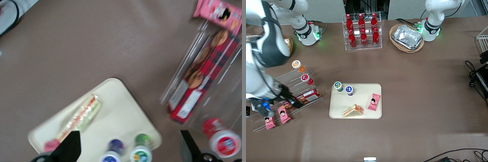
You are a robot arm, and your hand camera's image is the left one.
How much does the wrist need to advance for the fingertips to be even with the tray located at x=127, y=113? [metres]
0.364
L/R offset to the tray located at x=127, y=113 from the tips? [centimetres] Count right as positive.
-3.9
